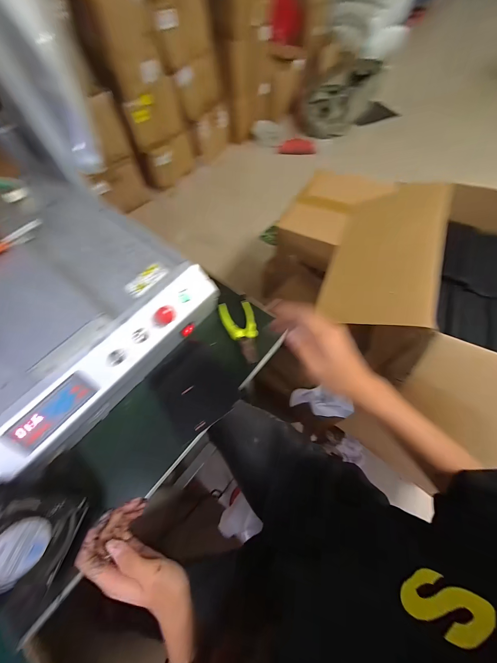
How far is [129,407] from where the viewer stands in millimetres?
477

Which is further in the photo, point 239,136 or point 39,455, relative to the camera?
point 239,136

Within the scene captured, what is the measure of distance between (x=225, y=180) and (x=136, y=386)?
83.61 inches

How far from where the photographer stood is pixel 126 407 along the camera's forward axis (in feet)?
1.553

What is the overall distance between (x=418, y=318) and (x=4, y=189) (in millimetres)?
818

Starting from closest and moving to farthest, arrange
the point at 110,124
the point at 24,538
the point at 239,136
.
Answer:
the point at 24,538 < the point at 110,124 < the point at 239,136

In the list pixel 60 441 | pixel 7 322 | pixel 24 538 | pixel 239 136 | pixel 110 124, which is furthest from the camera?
pixel 239 136

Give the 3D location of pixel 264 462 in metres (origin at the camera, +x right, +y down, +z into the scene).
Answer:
(0.033, 0.271, 0.521)

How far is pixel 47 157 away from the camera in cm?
56.1

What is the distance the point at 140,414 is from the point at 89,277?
0.888 ft

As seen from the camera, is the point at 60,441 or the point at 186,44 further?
the point at 186,44

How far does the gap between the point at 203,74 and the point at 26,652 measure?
249.2 centimetres

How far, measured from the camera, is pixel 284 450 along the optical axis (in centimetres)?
52.5

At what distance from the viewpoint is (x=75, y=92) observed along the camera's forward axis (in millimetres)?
496

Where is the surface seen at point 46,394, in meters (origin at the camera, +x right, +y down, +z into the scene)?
(-0.289, 0.090, 0.359)

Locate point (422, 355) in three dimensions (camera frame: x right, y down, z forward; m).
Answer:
(0.260, 0.036, 0.376)

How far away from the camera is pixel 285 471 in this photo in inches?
18.73

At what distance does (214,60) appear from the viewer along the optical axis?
1633 mm

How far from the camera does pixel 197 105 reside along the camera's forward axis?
69.48 inches

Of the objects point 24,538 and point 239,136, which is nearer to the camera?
point 24,538

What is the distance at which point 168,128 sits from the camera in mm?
1686

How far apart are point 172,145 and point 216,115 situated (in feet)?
1.541

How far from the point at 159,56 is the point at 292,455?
2.097 meters
